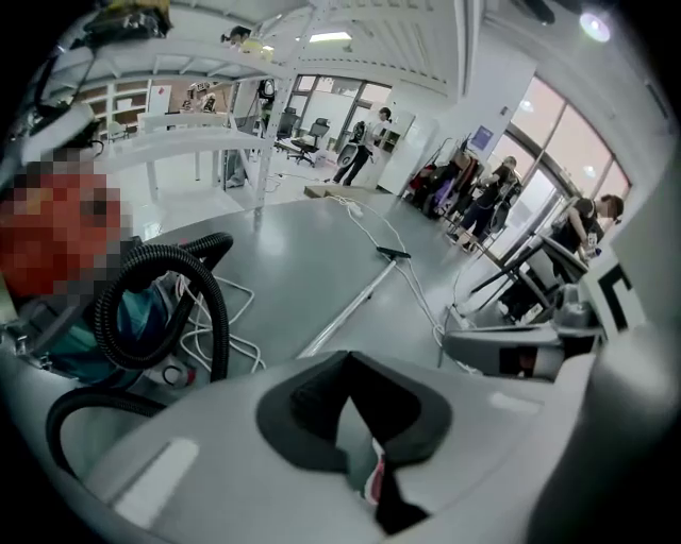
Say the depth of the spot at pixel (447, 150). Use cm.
228.6 cm or so.
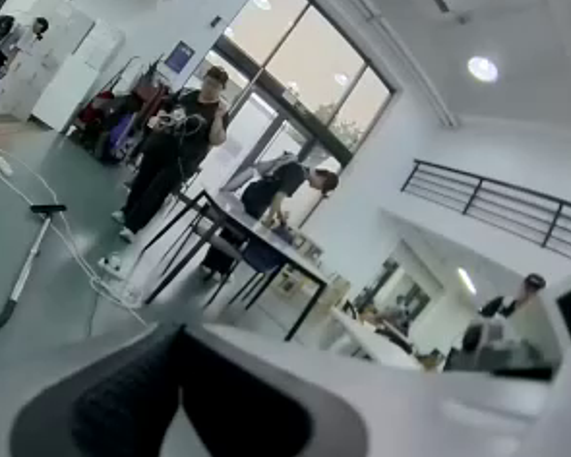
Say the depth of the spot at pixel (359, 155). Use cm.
610.3 cm or so.
